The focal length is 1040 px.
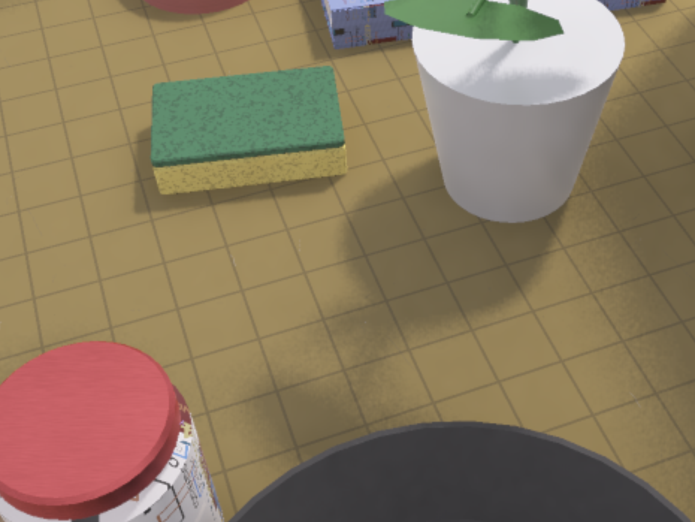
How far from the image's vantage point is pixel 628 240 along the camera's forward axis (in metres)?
0.591

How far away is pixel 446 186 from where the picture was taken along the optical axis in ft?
2.050

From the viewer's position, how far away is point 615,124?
658mm

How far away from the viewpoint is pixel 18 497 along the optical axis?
0.384 metres

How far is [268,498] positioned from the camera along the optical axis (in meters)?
0.449

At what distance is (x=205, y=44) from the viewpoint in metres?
0.739

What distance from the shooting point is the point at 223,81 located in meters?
0.663
